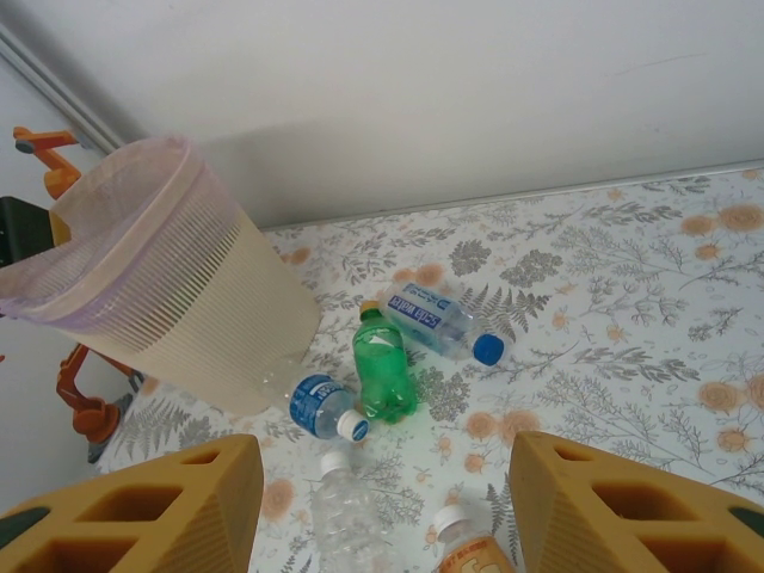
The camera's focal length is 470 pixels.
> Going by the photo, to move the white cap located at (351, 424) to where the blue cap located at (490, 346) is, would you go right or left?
right
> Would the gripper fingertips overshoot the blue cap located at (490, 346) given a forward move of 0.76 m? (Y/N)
Y
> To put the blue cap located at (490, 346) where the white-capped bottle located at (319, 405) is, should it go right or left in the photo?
left
